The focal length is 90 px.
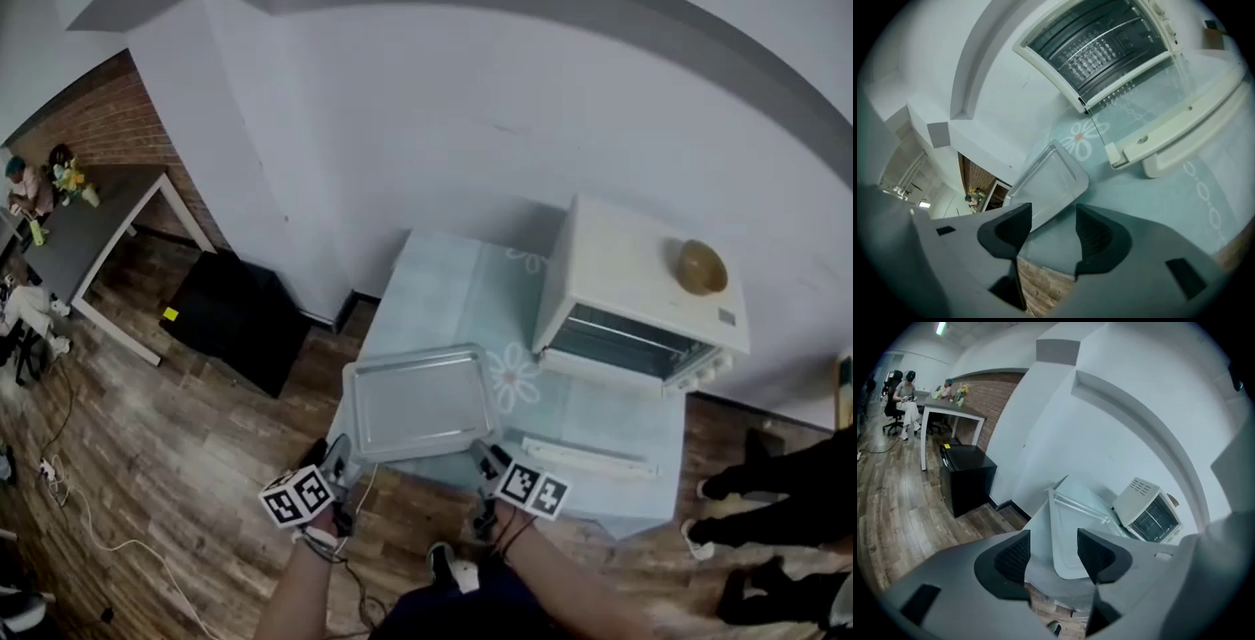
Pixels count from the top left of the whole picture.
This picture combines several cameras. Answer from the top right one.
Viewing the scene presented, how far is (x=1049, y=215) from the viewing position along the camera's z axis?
0.422ft

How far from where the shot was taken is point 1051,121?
2.197 ft

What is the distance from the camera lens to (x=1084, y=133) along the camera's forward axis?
217 millimetres

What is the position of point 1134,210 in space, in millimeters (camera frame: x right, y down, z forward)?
(81, 54, 72)

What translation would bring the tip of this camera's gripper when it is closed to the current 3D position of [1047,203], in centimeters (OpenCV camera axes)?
(-0.9, 4.1, 7.2)

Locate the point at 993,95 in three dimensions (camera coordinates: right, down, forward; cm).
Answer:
(-45.5, -45.8, 55.3)

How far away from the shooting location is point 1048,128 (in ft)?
1.692

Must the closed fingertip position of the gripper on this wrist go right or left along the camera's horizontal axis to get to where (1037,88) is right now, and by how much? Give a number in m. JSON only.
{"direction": "left", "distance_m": 0.101}

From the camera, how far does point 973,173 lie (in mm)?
1616

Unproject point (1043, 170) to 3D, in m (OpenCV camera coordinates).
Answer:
(-0.032, 0.038, 0.271)

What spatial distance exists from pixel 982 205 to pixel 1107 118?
1.928 metres

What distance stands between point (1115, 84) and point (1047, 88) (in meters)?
0.462

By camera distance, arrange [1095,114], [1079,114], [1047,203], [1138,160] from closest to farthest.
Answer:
[1138,160]
[1047,203]
[1095,114]
[1079,114]

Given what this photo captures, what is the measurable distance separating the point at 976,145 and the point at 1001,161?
26.4cm

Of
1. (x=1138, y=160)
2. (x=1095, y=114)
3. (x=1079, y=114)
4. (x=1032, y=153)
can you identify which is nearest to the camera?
(x=1138, y=160)

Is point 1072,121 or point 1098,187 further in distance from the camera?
point 1072,121

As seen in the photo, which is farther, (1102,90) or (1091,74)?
(1091,74)

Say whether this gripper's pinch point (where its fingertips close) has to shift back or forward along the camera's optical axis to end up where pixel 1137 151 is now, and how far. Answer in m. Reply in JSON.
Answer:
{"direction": "back", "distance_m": 0.050}

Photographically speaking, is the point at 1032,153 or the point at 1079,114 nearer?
the point at 1079,114

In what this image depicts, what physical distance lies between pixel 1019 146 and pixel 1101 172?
0.881m

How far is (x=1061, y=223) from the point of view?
0.421 ft

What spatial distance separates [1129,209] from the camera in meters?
0.076

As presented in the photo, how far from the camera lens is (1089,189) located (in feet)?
0.422

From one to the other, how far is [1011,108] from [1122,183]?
774mm

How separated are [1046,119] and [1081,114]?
415 mm

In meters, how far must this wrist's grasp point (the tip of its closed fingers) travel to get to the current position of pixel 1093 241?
0.064

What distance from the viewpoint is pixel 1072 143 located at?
232 mm
